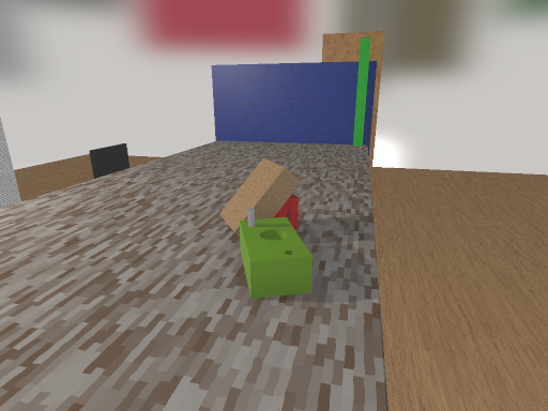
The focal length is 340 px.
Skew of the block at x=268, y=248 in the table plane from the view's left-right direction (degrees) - 79°
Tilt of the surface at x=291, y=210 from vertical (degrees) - 0°
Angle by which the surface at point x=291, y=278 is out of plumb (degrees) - 0°
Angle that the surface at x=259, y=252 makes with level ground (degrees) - 0°
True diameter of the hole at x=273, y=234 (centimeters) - 3.9 cm
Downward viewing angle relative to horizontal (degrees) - 18°
